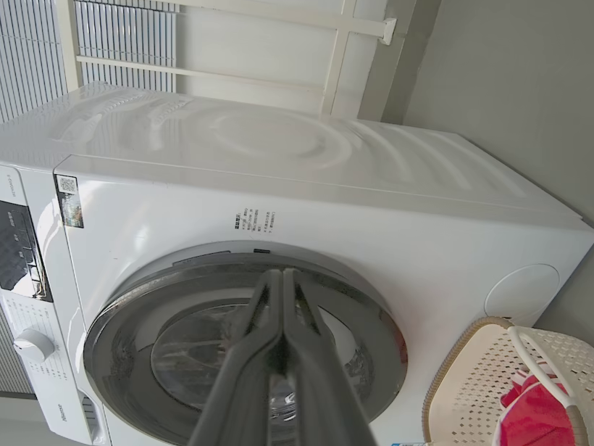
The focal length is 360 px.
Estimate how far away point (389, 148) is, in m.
0.693
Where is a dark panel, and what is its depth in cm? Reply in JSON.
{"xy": [7, 241], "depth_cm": 47.4}
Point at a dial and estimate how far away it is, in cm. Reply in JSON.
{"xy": [34, 344], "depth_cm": 56.5}
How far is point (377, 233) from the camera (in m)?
0.465
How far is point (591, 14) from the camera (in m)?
0.533
